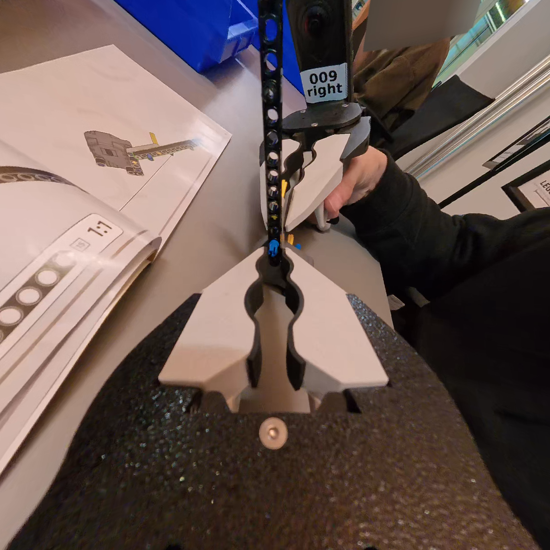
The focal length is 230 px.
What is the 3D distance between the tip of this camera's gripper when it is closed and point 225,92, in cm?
28.9

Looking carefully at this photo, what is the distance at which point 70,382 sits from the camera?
0.102m

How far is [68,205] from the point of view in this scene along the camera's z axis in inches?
3.76

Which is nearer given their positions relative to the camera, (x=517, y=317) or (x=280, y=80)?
(x=280, y=80)

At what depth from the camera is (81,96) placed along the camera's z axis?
173 mm

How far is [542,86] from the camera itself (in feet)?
8.048

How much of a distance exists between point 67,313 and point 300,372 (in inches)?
3.52

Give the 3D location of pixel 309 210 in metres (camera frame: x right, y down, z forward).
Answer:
(0.023, -0.043, 0.155)

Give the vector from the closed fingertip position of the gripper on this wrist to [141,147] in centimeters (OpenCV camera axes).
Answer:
(-10.6, -8.7, 3.0)

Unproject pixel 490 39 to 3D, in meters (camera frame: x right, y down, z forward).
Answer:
(2.482, -2.710, 2.660)

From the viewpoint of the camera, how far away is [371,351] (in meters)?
0.073

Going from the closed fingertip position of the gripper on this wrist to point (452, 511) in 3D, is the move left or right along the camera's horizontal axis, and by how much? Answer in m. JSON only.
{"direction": "right", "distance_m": 0.031}

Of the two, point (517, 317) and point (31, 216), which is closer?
point (31, 216)

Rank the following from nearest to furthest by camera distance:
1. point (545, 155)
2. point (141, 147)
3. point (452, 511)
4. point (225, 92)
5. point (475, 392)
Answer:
1. point (452, 511)
2. point (141, 147)
3. point (475, 392)
4. point (225, 92)
5. point (545, 155)

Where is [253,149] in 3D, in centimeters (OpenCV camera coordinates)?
(-2.6, -15.7, 28.8)

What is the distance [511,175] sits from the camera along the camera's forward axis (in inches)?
84.29

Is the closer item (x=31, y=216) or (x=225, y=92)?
(x=31, y=216)

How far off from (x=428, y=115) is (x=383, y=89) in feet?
1.041

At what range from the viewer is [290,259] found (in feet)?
0.396

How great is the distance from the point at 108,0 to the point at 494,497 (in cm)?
45.3

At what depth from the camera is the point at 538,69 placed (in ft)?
8.225

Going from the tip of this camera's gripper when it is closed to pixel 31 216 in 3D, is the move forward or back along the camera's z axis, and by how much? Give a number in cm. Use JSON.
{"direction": "back", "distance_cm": 6.6}

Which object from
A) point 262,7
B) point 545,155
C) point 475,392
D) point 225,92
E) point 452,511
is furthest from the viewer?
point 545,155

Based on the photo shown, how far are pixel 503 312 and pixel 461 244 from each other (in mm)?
111

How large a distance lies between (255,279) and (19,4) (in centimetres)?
29.0

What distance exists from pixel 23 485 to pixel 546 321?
39.8 cm

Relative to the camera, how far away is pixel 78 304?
0.293 ft
